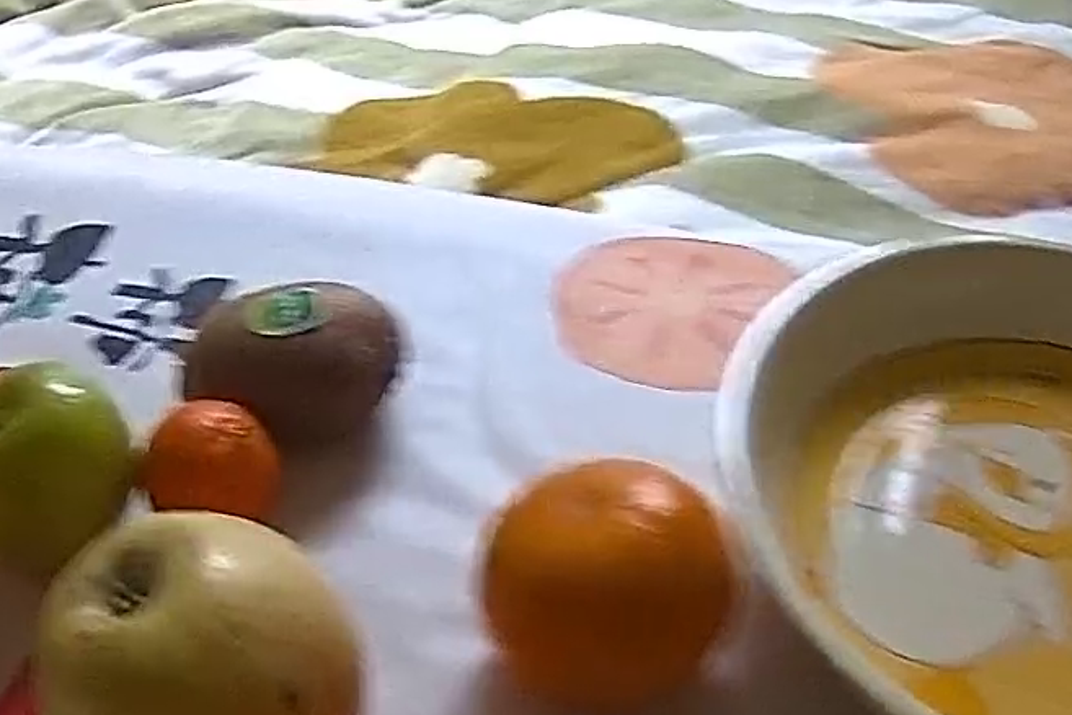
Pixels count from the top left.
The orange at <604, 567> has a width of 5.4cm.
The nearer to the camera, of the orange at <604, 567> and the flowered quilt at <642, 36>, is the orange.
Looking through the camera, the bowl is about 33.2cm away.
